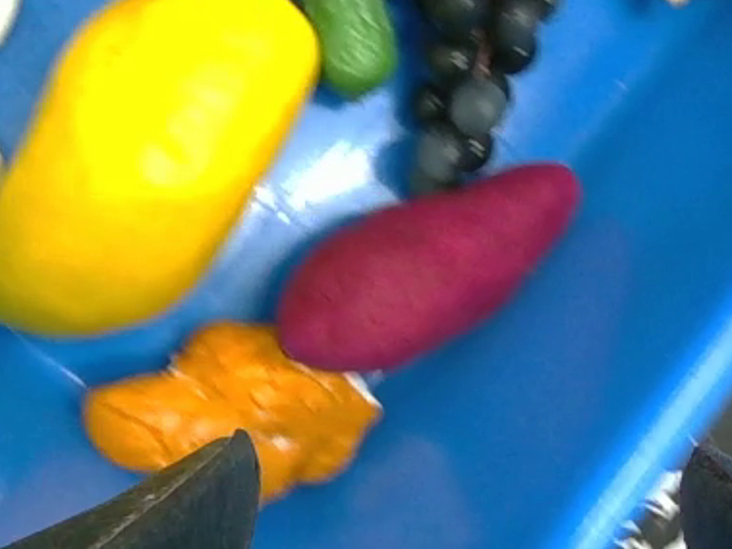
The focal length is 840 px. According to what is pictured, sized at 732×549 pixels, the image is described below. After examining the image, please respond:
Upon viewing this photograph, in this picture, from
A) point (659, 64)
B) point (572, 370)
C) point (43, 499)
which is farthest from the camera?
point (659, 64)

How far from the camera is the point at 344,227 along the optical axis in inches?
10.40

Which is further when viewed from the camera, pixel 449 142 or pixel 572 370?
pixel 449 142

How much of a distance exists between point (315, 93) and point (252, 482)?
170 millimetres

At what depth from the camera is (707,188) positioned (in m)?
0.240

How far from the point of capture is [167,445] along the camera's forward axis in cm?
26.2

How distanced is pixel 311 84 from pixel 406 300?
0.071 m

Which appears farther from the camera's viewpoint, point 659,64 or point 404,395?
point 659,64

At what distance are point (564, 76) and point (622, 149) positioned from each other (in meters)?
0.038

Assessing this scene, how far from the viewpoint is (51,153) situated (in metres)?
0.229

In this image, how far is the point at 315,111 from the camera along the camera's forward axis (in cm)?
28.9

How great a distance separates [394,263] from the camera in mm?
249

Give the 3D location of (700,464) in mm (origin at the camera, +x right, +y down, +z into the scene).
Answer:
(54, 30, 127)

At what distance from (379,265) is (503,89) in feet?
0.255

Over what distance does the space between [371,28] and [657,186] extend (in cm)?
10.2

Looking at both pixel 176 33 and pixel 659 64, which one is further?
pixel 659 64

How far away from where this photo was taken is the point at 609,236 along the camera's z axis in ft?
0.863

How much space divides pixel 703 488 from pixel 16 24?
0.777 ft

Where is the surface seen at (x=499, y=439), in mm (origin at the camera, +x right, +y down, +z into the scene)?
(38, 47, 233)

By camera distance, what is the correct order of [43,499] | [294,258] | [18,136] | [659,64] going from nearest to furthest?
1. [43,499]
2. [18,136]
3. [294,258]
4. [659,64]

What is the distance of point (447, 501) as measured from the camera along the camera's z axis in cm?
23.1

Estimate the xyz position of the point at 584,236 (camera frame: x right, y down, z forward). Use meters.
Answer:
(0.073, -0.013, 0.275)

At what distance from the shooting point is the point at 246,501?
144 millimetres
